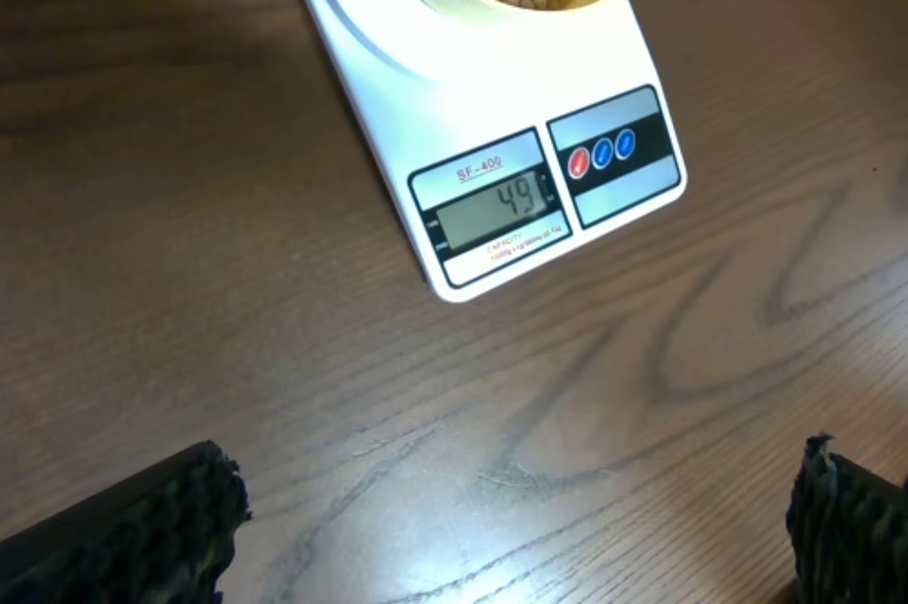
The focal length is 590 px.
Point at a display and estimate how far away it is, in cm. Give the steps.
Location: (510, 202)
Edges: (444, 229), (539, 191)
Apparent size = √((539 − 444)² + (229 − 191)²) = 102 px
Physical size ≈ 5.0 cm
Depth = focal length × physical size ÷ apparent size = 590 × 5.0 ÷ 102 = 28.9 cm
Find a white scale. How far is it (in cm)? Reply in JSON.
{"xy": [514, 119], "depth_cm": 27.4}
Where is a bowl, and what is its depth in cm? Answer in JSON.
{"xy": [470, 6], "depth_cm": 21.5}
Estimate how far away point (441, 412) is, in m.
0.28
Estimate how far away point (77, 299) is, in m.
0.23
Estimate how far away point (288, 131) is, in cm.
25.8
